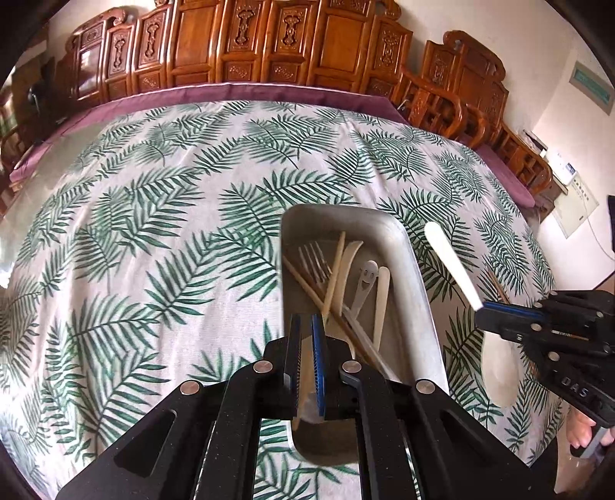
Q1. Please tell me whether pixel (x=391, y=172) or pixel (x=155, y=233) is farther from the camera.
A1. Pixel (x=391, y=172)

Q2. Could you estimate how far pixel (x=143, y=341) is from the camera?
A2. 167 millimetres

Q3. Does pixel (x=390, y=274) sit beyond the 300 millimetres mark from the camera?
A3. No

